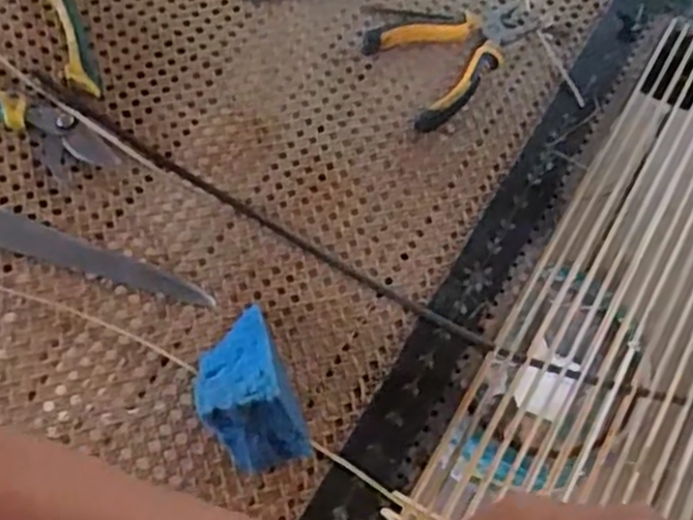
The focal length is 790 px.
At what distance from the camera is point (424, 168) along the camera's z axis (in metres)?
0.645

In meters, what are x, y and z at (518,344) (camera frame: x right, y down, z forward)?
(0.128, 0.063, 0.588)

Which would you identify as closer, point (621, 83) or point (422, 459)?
point (422, 459)

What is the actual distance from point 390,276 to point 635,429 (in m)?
0.206

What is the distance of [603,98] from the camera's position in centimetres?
70.0

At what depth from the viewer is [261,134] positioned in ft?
2.094

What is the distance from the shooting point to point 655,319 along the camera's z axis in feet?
1.892

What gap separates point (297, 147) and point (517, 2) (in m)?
0.256

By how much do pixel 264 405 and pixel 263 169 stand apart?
20.7 centimetres

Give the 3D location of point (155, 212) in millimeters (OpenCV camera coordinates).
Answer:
(-147, -36, 609)

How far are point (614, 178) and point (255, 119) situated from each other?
30.4 centimetres

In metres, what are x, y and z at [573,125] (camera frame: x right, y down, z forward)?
(0.197, -0.117, 0.683)

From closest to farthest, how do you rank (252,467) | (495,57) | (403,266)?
(252,467)
(403,266)
(495,57)

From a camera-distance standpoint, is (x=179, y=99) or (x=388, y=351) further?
(x=179, y=99)

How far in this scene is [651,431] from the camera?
52.4 centimetres

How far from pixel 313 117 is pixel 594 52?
27.2cm

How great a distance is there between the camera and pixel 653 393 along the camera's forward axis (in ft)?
1.766

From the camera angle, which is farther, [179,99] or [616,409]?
[179,99]

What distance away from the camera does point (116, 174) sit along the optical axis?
2.005ft

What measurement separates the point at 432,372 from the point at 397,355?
28 millimetres

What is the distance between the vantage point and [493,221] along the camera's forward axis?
634 mm

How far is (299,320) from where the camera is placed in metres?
0.585

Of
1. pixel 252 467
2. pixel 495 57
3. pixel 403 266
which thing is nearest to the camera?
pixel 252 467
